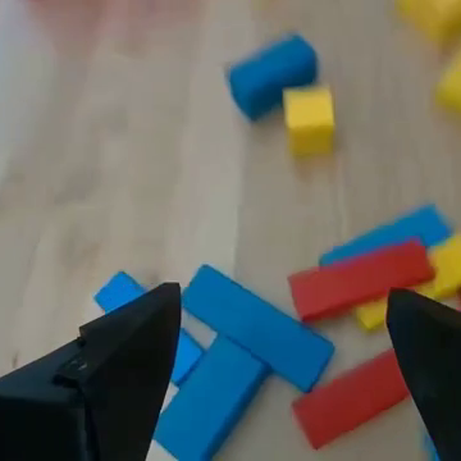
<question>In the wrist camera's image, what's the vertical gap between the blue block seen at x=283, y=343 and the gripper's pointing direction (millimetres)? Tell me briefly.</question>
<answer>Should be 78 mm down.</answer>
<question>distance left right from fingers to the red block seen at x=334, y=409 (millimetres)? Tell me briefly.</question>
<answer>Probably 31 mm right.</answer>
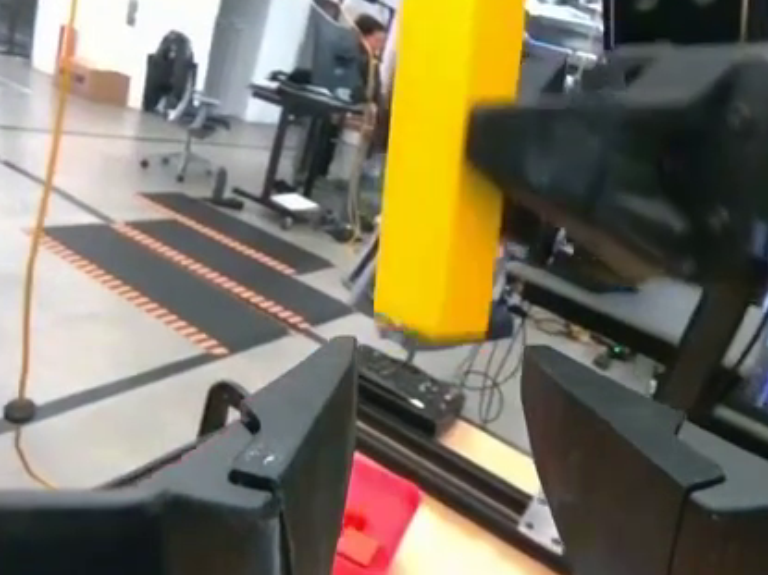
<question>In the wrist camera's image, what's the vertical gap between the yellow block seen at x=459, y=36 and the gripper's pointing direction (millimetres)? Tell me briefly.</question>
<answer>Should be 58 mm up.</answer>
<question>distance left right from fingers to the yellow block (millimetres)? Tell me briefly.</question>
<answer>Probably 3 mm right.</answer>
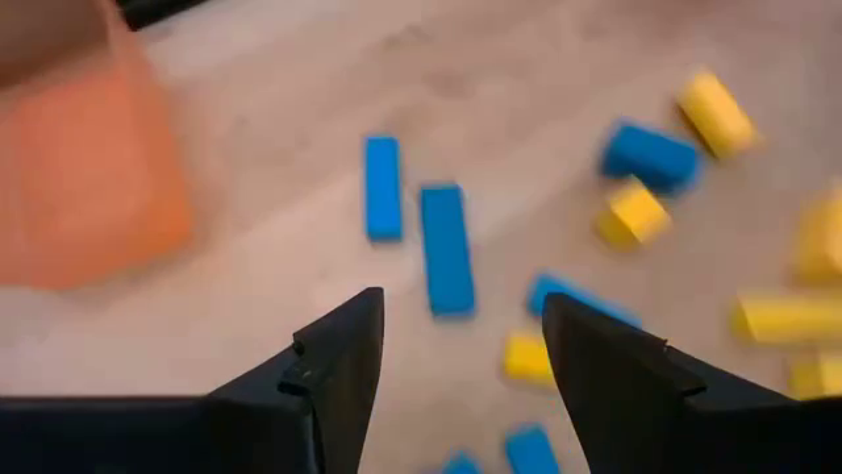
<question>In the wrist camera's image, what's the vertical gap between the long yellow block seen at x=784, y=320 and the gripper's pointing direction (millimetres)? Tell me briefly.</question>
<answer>Should be 90 mm down.</answer>
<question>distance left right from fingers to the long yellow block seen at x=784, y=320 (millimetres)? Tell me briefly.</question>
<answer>Probably 230 mm right.</answer>
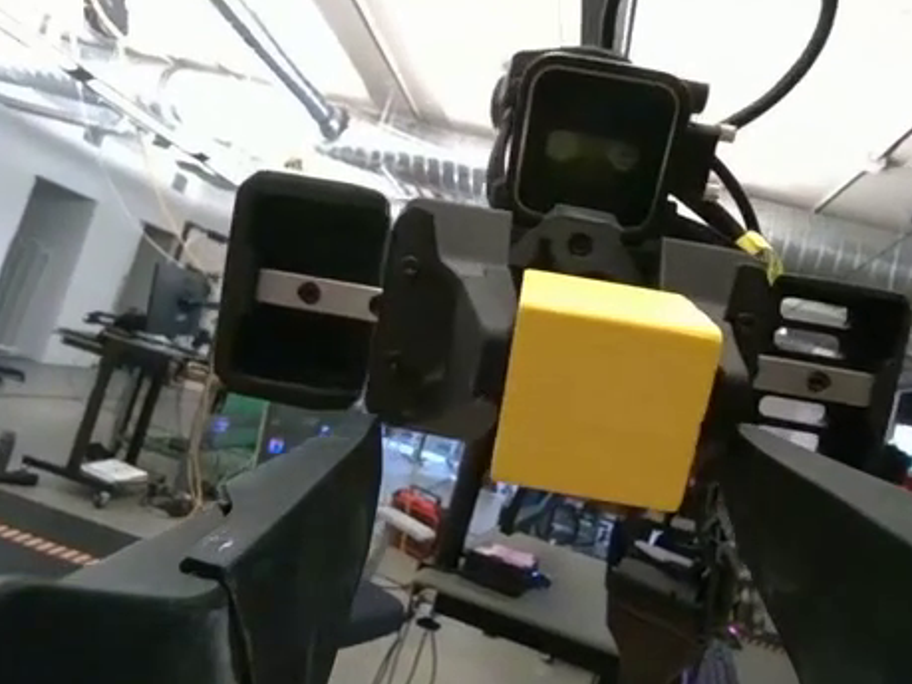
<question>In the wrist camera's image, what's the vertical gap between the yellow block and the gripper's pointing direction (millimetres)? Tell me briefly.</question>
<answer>Should be 23 mm up.</answer>
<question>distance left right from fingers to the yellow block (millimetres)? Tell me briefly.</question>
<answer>Probably 7 mm right.</answer>
